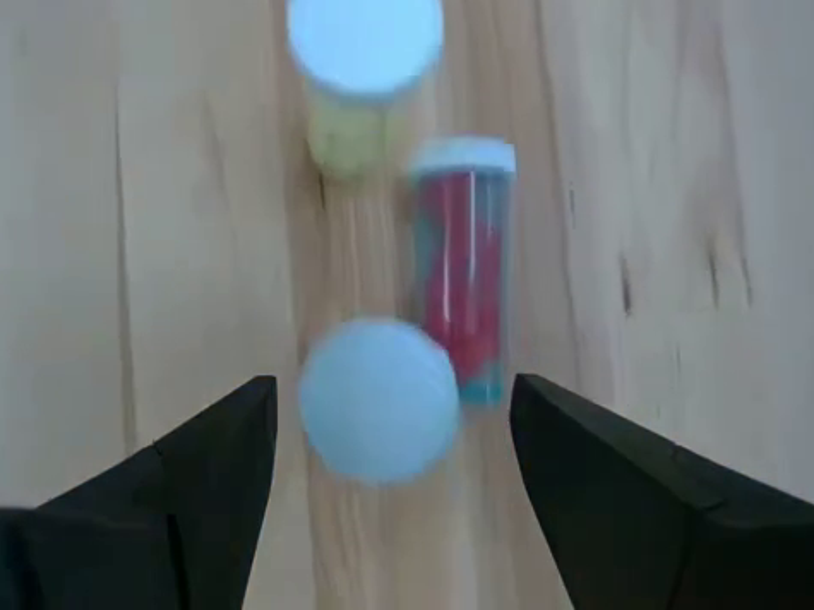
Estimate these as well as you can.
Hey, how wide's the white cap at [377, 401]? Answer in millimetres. Maybe 26 mm.
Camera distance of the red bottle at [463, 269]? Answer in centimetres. Looks like 13.5 cm.
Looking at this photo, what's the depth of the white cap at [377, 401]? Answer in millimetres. 88 mm from the camera.
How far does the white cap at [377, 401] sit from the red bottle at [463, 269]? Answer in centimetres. approx 5.8 cm
